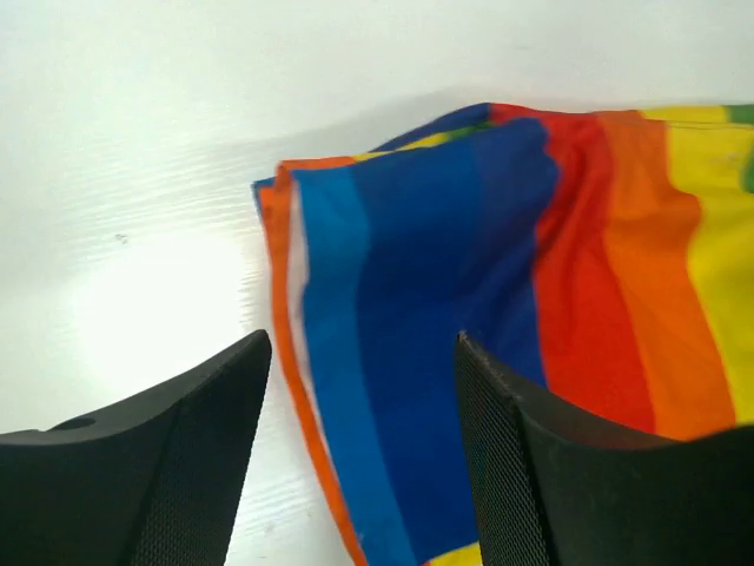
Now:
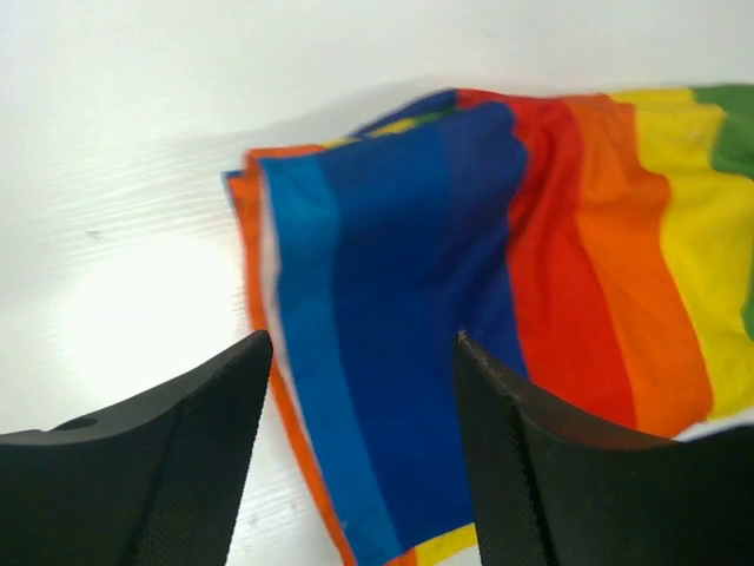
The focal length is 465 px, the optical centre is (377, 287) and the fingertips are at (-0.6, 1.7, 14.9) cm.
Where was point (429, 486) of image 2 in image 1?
[446, 500]
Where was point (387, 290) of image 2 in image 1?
[411, 303]
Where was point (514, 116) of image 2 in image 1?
[546, 132]
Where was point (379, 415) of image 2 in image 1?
[398, 427]
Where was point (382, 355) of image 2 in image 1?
[404, 367]
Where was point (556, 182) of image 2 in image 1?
[586, 199]
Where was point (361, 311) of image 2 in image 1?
[384, 323]
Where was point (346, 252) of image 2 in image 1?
[375, 266]
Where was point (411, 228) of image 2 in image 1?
[440, 242]
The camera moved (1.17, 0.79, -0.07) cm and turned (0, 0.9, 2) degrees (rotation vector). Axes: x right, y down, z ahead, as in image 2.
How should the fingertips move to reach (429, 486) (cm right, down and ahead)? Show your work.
Same point in image 1: (446, 500)
Lens distortion: small
Corrected for the turn = (446, 500) rotated by (0, -0.9, -2) degrees = (446, 497)
Parallax in x = 446 - 429 = 17 px
Pixels from centre = 446 - 377 = 69 px
Depth = (focal length · move right - pixels from centre · move ahead) / parallax = (465 · 1.17 - 69 · (-0.07)) / 17 = (544.05 - (-4.83)) / 17 = 548.88 / 17 = 32.3 cm
Right of the camera = (x - centre x) · depth / focal length = (429 - 377) · 32.3 / 465 = 3.6 cm
Down from the camera = (y - centre y) · depth / focal length = (486 - 287) · 32.3 / 465 = 13.8 cm
Offset = (right, down, depth) - fingertips = (3.6, 13.8, 32.3) - (-0.6, 1.7, 14.9) = (4.2, 12.1, 17.4) cm
Between the fingers? no
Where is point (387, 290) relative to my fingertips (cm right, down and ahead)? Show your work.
Same point in image 1: (411, 303)
Lens distortion: small
Corrected for the turn = (411, 303) rotated by (0, -0.9, -2) degrees = (404, 302)
Parallax in x = 404 - 387 = 17 px
Pixels from centre = 404 - 377 = 27 px
Depth = (focal length · move right - pixels from centre · move ahead) / parallax = (465 · 1.17 - 27 · (-0.07)) / 17 = (544.05 - (-1.89)) / 17 = 545.94 / 17 = 32.1 cm
Right of the camera = (x - centre x) · depth / focal length = (387 - 377) · 32.1 / 465 = 0.7 cm
Down from the camera = (y - centre y) · depth / focal length = (290 - 287) · 32.1 / 465 = 0.2 cm
Offset = (right, down, depth) - fingertips = (0.7, 0.2, 32.1) - (-0.6, 1.7, 14.9) = (1.3, -1.5, 17.2) cm
Between the fingers? no
